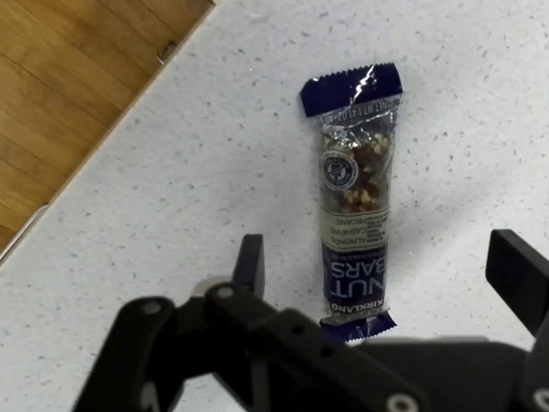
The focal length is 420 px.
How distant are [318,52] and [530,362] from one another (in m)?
0.146

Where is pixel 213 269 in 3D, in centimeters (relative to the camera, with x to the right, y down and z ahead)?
(-3.4, 3.5, 23.5)

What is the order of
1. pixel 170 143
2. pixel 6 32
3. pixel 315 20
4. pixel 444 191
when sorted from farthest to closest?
pixel 6 32
pixel 444 191
pixel 170 143
pixel 315 20

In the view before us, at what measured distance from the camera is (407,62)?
0.615 feet

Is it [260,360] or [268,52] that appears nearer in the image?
[260,360]

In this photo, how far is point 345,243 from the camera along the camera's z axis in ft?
0.701

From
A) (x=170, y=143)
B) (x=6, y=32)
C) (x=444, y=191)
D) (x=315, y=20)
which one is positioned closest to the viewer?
(x=315, y=20)

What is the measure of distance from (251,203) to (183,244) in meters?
0.043

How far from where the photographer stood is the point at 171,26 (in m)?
0.951

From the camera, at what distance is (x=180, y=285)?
0.238m

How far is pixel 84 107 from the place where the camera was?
1021 millimetres

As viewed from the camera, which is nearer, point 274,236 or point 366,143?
point 366,143

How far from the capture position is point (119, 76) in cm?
99.4

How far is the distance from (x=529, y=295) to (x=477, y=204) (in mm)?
116

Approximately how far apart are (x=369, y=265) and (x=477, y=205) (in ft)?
0.243

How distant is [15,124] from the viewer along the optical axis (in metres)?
1.026

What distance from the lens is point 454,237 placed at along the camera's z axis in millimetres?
243

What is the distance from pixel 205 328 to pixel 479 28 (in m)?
0.174

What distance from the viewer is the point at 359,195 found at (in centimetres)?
20.0

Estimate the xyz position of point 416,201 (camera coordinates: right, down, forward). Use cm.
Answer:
(7.9, -0.3, 22.7)

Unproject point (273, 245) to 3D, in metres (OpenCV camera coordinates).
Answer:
(0.000, 0.022, 0.231)

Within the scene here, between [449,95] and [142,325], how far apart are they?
17.2cm

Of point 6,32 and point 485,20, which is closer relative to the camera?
point 485,20
